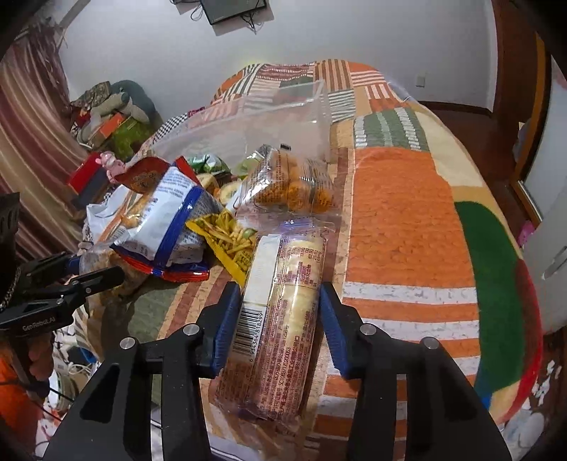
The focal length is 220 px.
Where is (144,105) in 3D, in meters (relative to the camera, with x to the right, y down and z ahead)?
(-1.052, -1.025, 1.276)

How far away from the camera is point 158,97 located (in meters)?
1.346

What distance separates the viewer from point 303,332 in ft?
0.321

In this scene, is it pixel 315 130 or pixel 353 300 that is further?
pixel 315 130

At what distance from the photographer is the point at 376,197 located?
181 millimetres

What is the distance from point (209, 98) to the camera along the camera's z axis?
4.614 feet

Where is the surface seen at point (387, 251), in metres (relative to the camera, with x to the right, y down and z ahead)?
(0.078, 0.012, 0.142)

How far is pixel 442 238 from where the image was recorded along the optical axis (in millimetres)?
135

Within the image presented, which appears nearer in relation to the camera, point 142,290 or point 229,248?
point 229,248

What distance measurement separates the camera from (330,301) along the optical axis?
0.098 m

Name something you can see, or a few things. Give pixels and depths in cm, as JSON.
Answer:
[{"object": "long cracker roll pack", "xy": [284, 309], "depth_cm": 10.3}, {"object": "yellow stick-snack bag", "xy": [230, 238], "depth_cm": 15.5}]

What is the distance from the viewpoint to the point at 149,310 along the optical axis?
15.7 centimetres

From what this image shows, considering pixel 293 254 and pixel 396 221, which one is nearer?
pixel 293 254

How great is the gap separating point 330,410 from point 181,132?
1.361ft

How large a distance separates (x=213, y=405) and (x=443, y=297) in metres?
0.160

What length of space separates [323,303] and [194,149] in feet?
0.861

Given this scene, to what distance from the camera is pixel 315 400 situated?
92mm

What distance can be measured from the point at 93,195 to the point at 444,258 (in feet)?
4.511
